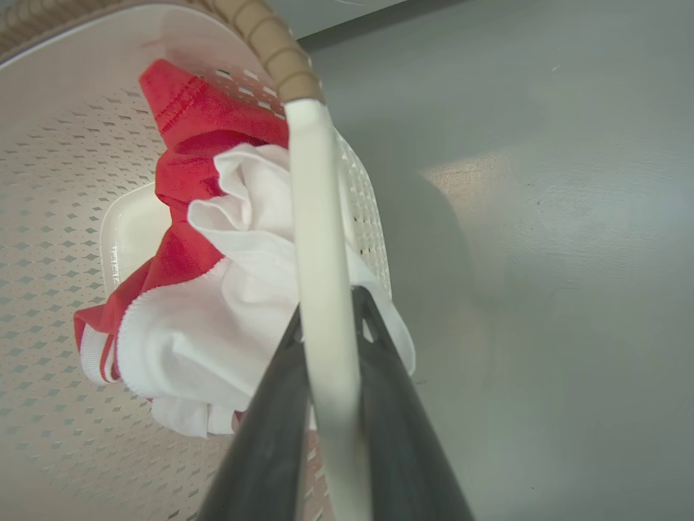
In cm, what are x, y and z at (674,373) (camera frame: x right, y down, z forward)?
(17.1, 5.9, 17.5)

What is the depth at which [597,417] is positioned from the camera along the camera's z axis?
18.9 cm

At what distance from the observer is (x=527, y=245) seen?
0.661 ft

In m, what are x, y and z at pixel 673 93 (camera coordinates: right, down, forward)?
(0.158, -0.081, 0.170)

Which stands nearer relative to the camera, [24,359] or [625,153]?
[625,153]

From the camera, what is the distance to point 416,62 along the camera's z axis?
21.8 cm

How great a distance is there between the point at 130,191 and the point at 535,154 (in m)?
0.276

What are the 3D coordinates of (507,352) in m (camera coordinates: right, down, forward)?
(0.096, 0.055, 0.208)

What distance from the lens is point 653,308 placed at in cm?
17.8

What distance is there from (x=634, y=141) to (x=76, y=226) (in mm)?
361

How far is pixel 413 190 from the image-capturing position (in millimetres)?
225

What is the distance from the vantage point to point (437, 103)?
8.48 inches

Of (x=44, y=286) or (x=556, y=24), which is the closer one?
(x=556, y=24)

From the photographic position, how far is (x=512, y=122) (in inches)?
7.88

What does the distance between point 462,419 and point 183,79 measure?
243 millimetres

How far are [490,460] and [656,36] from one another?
0.245m

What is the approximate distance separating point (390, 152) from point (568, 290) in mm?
132

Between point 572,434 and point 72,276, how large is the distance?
14.04 inches

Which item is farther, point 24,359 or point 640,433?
point 24,359

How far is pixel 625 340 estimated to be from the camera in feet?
0.603

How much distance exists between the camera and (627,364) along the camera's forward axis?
0.603ft
